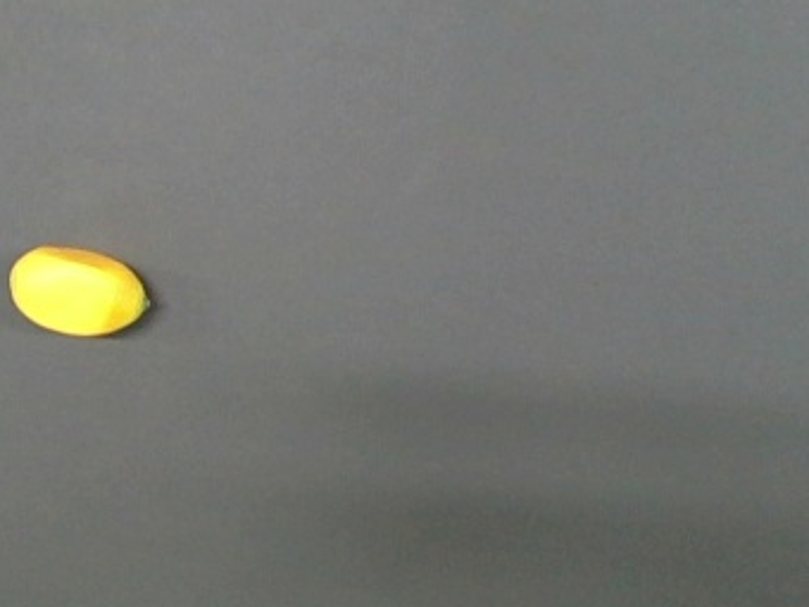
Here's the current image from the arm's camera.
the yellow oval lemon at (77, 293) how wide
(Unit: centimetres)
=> 5.3 centimetres, roughly.
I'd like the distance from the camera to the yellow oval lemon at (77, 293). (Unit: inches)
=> Around 22.3 inches.
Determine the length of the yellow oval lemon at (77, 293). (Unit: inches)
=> It measures roughly 3.4 inches.
